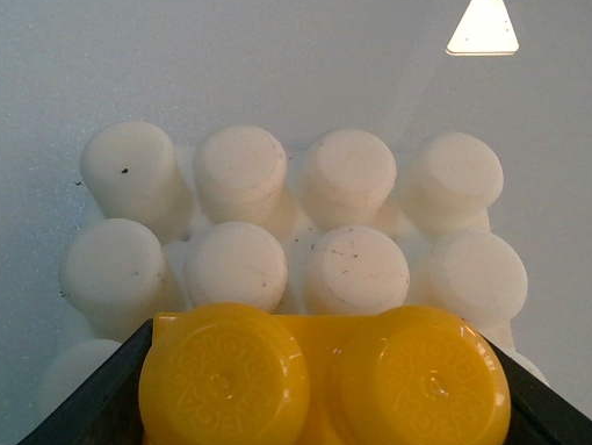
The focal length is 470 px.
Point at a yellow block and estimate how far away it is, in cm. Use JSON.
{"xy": [259, 397], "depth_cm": 6.7}
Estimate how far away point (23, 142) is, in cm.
15.9
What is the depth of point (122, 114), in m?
0.17
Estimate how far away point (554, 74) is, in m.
0.18
